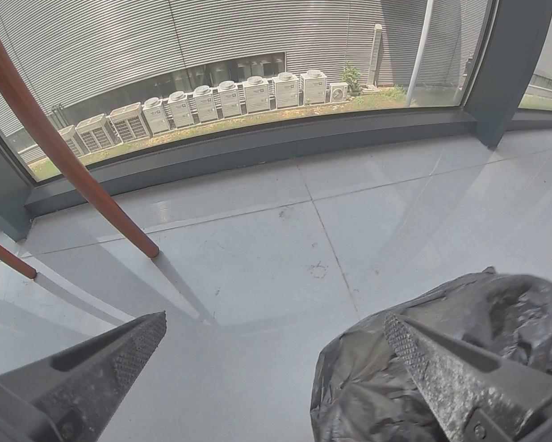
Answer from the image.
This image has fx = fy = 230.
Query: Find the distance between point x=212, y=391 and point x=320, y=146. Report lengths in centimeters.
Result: 54.8 cm
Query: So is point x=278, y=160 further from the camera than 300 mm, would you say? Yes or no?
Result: yes
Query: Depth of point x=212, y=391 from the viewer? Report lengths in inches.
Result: 11.3 in
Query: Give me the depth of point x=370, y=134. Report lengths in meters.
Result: 0.560 m
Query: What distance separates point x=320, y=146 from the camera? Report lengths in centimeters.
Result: 55.7 cm
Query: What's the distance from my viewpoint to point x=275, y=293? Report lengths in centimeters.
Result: 37.3 cm
